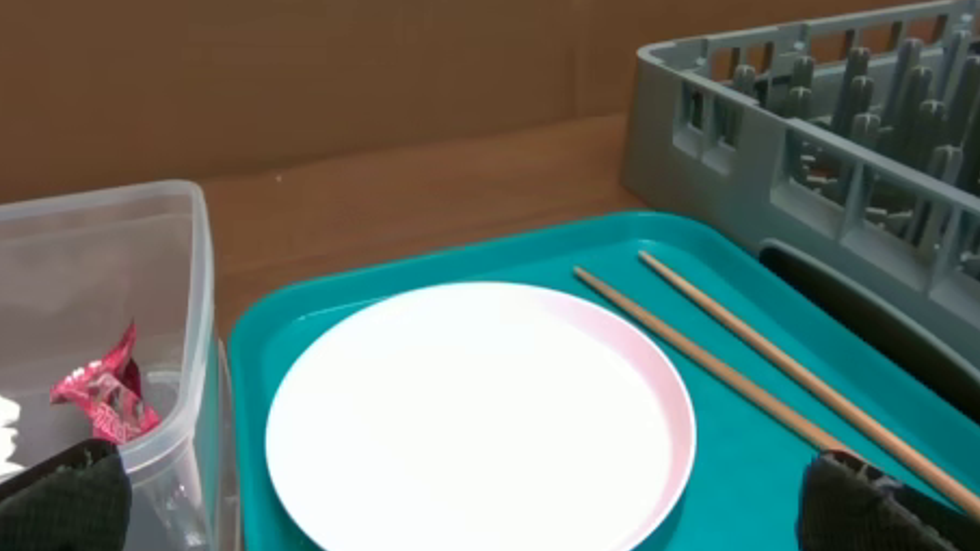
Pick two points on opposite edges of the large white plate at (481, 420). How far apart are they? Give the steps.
Real size: about 17.7 cm
Edge pixels: (267, 444), (693, 444)
Size in the image = 693 - 267 = 426 px
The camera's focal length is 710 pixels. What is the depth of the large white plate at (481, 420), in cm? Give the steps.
Distance from the camera = focal length * real size / size in the image = 710 * 17.7 / 426 = 29.5 cm
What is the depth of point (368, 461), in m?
0.305
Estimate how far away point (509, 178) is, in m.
0.565
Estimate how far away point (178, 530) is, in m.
0.212
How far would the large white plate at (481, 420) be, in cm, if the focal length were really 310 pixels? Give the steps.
Distance from the camera = focal length * real size / size in the image = 310 * 17.7 / 426 = 12.9 cm
